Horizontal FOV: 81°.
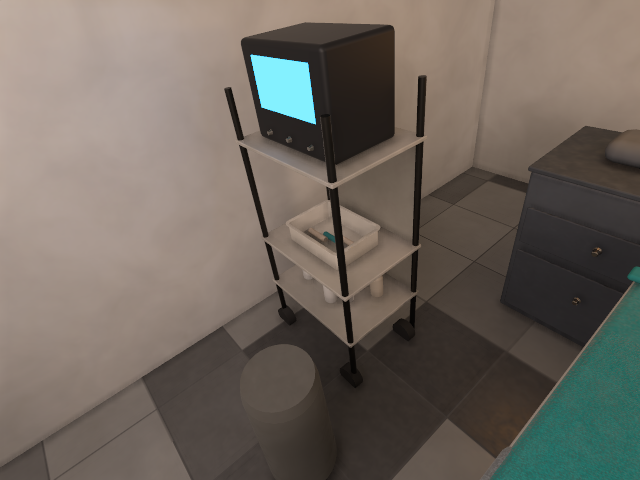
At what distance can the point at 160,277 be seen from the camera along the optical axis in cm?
188.1

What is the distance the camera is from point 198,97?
5.385 feet

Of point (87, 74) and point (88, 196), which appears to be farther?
point (88, 196)

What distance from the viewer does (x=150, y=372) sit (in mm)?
2074

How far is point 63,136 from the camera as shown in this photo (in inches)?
54.61

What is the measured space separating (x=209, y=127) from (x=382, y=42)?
903mm

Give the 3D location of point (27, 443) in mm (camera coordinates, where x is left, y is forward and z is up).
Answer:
(1403, 1787, -976)

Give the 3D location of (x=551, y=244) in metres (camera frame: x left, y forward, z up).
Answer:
(-1.073, 1.726, -0.021)

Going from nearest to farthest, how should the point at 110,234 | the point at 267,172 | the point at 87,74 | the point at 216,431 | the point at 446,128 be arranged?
1. the point at 87,74
2. the point at 110,234
3. the point at 216,431
4. the point at 267,172
5. the point at 446,128

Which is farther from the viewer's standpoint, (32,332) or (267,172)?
(267,172)

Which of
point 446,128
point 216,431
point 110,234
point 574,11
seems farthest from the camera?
point 446,128

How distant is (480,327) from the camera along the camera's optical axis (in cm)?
204.7

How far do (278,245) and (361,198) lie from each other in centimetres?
47.7

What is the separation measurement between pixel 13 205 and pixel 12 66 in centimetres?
48.3

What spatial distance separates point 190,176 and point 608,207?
1793mm

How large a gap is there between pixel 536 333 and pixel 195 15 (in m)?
2.215

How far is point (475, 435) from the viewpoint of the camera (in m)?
1.608

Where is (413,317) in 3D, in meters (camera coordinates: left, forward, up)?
(-0.501, 1.995, -0.415)

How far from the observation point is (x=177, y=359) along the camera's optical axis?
6.964 ft

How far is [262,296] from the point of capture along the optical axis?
240.4cm

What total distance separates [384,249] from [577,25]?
208.4cm

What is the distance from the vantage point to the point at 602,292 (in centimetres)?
164.5
